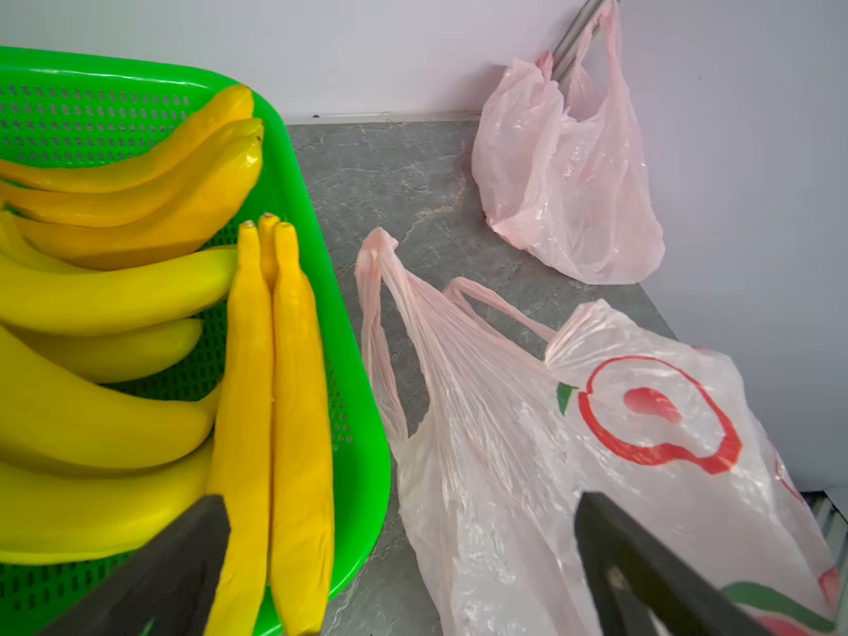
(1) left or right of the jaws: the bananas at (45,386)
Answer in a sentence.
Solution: For alignment with the bananas at (45,386), the direction of travel is left.
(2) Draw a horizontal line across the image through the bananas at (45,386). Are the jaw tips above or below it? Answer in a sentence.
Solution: The jaw tips appear below the bananas at (45,386) in the image.
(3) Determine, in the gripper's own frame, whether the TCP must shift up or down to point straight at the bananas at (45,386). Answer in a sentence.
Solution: To aim directly at the bananas at (45,386), the end effector must shift, in its own frame, down.
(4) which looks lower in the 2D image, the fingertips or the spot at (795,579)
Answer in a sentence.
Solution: The spot at (795,579) is lower in the 2D image.
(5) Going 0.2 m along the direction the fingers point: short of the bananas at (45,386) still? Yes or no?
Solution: No.
